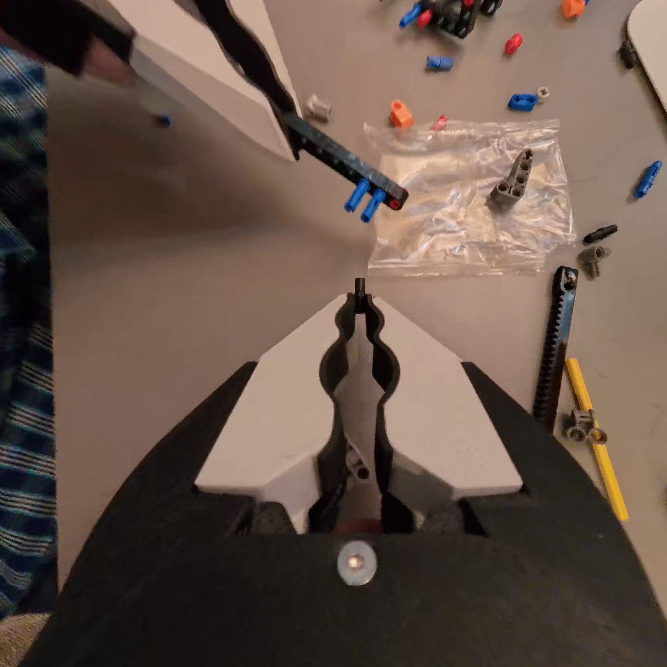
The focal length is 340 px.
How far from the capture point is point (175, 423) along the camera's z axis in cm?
16.7

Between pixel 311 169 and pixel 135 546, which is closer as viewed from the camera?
pixel 135 546

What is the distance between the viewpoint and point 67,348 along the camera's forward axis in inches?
7.04

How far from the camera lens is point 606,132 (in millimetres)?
182

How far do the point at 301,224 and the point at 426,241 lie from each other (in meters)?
0.069

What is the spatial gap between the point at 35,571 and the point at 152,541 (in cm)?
22.1

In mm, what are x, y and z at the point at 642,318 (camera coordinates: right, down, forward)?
(158, -9, 159)

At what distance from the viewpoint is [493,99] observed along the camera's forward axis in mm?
193

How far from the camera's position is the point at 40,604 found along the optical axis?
0.708ft

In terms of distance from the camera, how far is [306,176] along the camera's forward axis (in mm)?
190

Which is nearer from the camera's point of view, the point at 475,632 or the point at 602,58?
the point at 475,632

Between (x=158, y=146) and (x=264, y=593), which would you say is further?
(x=158, y=146)

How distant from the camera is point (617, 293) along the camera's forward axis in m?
0.162

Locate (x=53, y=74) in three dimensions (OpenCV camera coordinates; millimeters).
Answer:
(-165, -156, 215)

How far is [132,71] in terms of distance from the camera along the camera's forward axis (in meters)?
0.130

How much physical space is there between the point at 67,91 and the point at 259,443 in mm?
259

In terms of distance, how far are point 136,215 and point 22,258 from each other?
62 millimetres
